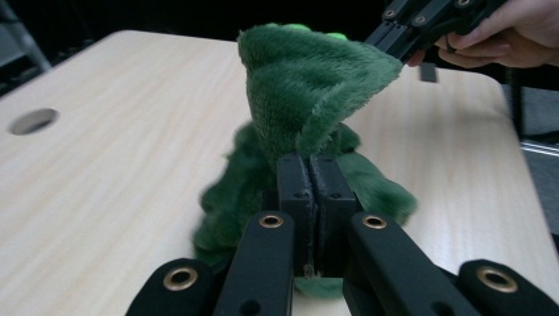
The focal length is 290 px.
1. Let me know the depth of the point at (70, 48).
192.1 cm
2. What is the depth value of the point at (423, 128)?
30.1 cm
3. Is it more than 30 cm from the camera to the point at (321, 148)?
No
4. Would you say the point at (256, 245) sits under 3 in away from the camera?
Yes
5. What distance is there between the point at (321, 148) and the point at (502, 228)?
19.8 cm
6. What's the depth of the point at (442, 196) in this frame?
24.1 cm
